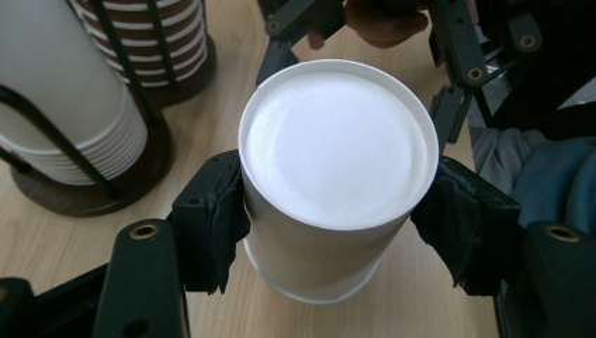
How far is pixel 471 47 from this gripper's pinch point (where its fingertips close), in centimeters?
9.1

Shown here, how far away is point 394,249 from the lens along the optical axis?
0.772 feet

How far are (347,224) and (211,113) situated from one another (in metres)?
0.221

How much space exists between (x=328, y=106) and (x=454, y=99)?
0.075m

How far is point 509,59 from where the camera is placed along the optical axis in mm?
139

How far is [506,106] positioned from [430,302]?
0.295 metres

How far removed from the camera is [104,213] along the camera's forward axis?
0.703 ft

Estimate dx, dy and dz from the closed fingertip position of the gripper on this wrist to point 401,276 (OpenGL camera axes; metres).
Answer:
(0.067, -0.073, -0.113)

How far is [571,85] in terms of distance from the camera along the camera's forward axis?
358 millimetres

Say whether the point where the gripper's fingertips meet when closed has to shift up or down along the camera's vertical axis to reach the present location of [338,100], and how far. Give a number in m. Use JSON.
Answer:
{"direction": "up", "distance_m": 0.028}

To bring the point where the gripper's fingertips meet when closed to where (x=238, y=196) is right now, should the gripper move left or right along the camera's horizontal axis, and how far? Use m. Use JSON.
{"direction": "left", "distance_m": 0.027}

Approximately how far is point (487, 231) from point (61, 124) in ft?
0.649

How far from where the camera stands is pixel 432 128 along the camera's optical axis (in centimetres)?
8.6

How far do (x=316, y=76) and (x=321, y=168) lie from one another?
31 mm

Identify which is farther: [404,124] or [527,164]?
[527,164]

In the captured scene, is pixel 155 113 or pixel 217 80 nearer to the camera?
pixel 155 113

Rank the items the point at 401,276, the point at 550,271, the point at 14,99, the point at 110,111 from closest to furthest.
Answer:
the point at 550,271 → the point at 14,99 → the point at 110,111 → the point at 401,276

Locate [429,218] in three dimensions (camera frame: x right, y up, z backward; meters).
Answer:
(0.040, -0.015, -0.093)

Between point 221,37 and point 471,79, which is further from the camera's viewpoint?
point 221,37

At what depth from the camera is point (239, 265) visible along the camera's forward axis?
21.4 cm

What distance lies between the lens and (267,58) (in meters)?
0.156

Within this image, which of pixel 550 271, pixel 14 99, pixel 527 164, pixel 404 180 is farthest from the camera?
pixel 527 164

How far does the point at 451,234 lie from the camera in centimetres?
8.4

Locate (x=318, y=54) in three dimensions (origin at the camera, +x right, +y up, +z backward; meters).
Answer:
(0.021, 0.120, -0.320)

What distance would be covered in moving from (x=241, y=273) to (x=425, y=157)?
16.6cm

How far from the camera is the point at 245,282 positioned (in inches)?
8.26

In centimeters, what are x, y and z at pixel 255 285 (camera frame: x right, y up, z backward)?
(-3.0, -8.0, -21.0)
